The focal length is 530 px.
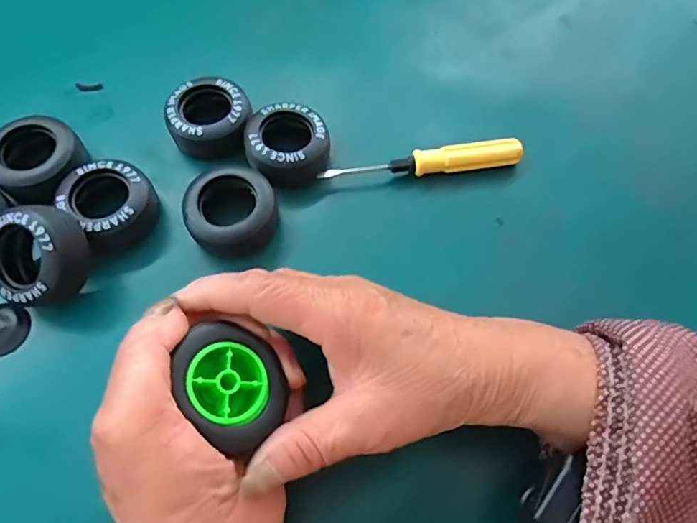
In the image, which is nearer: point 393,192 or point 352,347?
point 352,347

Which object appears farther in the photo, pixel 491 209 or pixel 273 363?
pixel 491 209

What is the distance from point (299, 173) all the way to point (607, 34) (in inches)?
10.08

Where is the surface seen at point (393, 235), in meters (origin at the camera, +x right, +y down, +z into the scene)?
(0.030, -0.017, 0.348)

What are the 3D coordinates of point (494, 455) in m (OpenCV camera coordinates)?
(0.071, 0.095, 0.256)

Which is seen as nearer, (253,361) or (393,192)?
(253,361)

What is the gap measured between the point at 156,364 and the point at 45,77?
30.6 cm

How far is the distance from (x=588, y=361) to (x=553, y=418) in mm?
29

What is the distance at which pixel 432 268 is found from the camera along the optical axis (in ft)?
1.195

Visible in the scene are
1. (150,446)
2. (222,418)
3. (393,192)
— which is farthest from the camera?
(393,192)

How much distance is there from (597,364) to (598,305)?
21.5 centimetres

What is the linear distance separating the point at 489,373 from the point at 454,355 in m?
0.016

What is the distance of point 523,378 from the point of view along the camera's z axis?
21.0 centimetres

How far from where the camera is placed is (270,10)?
42.8cm

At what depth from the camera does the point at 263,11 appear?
0.428 metres

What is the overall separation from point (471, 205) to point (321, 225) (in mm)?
99

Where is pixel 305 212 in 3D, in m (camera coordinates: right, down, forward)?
(-0.026, -0.030, 0.326)

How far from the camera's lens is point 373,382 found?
0.203 m

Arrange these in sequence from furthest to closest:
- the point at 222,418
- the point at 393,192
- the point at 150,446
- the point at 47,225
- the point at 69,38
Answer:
1. the point at 69,38
2. the point at 393,192
3. the point at 47,225
4. the point at 222,418
5. the point at 150,446

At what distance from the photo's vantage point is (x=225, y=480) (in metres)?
0.195

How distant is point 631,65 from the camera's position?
0.362 metres

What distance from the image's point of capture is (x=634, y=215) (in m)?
0.390

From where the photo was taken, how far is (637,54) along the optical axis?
1.202ft
